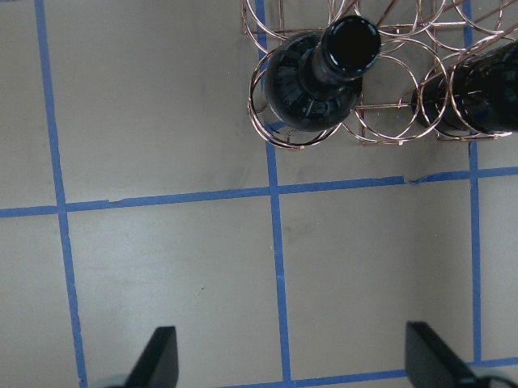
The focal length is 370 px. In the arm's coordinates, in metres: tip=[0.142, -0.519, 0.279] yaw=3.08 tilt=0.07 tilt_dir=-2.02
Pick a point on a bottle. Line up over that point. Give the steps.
Bottle: pixel (316, 70)
Going straight down, the gripper lands at: (265, 236)
Offset right in the picture ≈ 0.021 m
Offset up in the picture ≈ 0.126 m
Picture right, in the arm's axes = (cos(yaw), sin(yaw)) = (cos(3.08), sin(3.08)) = (-0.998, 0.062)
Picture up, in the arm's axes = (-sin(yaw), cos(yaw)) = (-0.062, -0.998)
Move = offset right · picture right + offset up · picture up = 0.021 · (-0.998, 0.062) + 0.126 · (-0.062, -0.998) = (-0.029, -0.124) m
Goal = tip + move = (0.142, -0.519) + (-0.029, -0.124) = (0.113, -0.643) m
Length of the move = √((-0.029)² + (-0.124)²) = 0.127 m
Already lined up (within 0.02 m)? 0.127 ≥ 0.02, so no
